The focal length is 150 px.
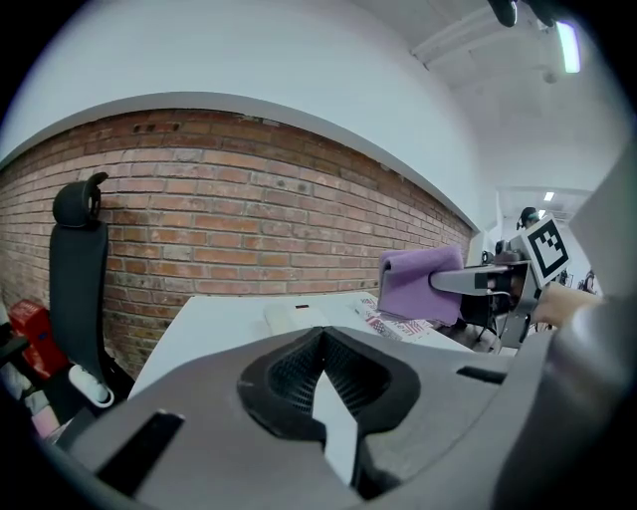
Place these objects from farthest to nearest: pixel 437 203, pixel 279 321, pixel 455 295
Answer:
1. pixel 437 203
2. pixel 279 321
3. pixel 455 295

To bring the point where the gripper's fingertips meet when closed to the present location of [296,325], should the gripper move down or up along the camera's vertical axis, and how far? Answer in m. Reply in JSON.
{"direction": "down", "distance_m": 0.113}

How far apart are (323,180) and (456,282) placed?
1.962ft

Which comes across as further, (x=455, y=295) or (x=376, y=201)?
(x=376, y=201)

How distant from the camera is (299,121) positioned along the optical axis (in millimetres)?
440

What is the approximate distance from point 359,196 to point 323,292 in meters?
0.50

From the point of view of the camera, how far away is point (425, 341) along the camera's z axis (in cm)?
37.3

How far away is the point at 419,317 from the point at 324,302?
17.93 inches

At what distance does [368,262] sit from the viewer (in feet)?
2.58

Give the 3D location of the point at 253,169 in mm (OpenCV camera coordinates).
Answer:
(-247, -312, 486)

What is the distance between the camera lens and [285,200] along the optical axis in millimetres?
556

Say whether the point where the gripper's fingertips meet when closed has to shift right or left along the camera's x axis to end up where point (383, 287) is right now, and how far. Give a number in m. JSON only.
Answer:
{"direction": "right", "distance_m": 0.083}

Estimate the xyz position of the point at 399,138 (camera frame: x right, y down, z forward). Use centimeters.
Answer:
(38.8, -56.6, 57.9)

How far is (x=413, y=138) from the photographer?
2.042ft

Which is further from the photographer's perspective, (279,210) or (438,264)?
(279,210)

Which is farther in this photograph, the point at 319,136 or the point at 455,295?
the point at 319,136

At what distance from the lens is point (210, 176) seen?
16.80 inches

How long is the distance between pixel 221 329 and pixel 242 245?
0.29 meters

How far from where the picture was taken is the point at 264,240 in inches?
21.53

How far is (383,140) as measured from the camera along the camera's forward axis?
1.773 feet

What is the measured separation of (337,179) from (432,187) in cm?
66.7

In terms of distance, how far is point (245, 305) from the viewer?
486 millimetres

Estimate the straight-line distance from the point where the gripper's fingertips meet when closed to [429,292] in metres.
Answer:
0.16

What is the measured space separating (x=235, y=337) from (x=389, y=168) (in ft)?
3.38

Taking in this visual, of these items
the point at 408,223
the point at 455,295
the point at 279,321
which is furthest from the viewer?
the point at 408,223

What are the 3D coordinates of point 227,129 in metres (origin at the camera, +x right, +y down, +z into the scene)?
(-0.347, -0.464, 0.412)

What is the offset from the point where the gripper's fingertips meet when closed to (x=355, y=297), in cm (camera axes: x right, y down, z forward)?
(16.3, 15.5, 58.8)
